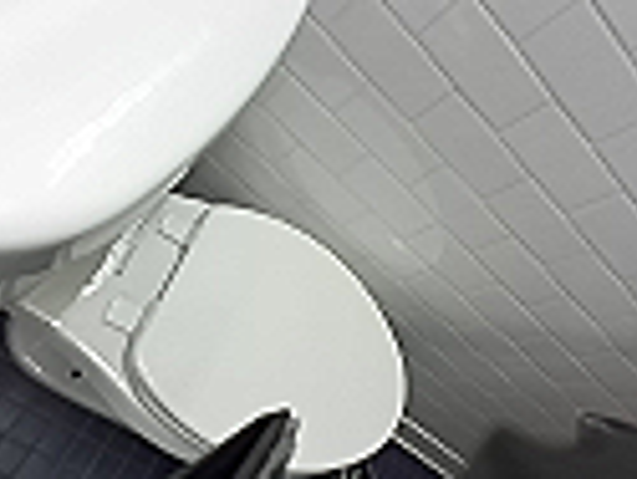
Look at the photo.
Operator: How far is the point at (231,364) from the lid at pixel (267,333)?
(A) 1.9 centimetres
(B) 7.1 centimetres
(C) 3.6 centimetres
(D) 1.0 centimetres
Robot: B
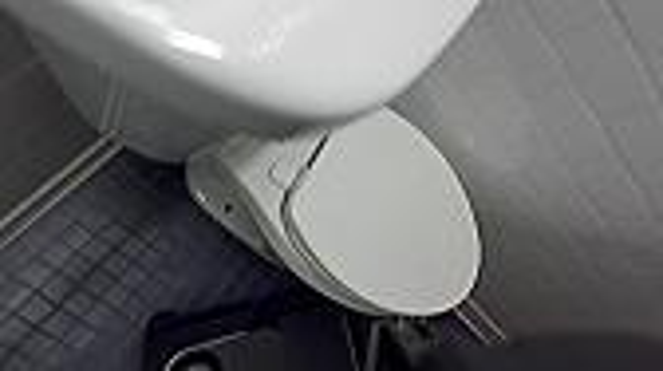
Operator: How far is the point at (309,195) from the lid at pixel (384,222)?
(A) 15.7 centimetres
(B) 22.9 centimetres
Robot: A
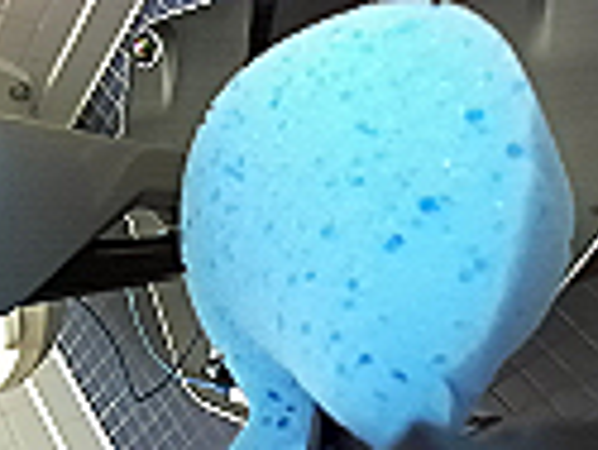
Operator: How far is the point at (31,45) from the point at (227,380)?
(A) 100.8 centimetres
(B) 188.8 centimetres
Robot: A
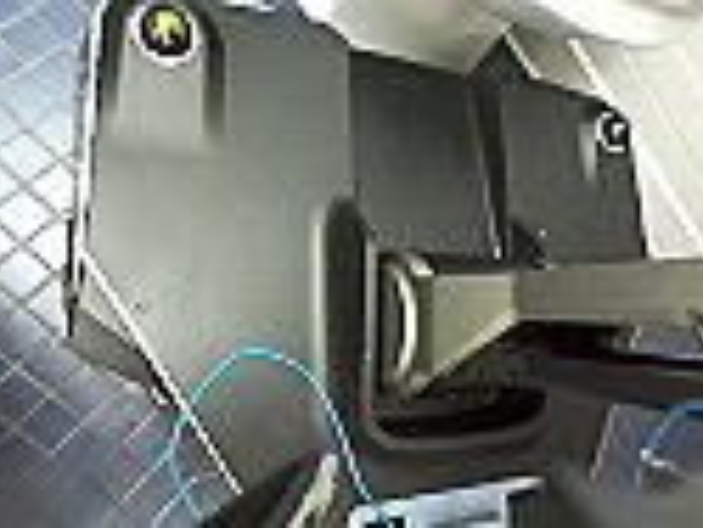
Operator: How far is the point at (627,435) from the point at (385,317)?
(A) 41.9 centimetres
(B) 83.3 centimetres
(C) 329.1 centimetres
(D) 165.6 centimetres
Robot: B
